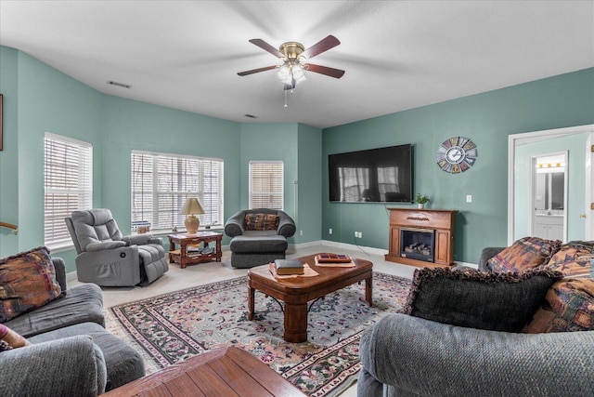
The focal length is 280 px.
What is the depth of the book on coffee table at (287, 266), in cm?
244.1
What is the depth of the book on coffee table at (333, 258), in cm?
286.6
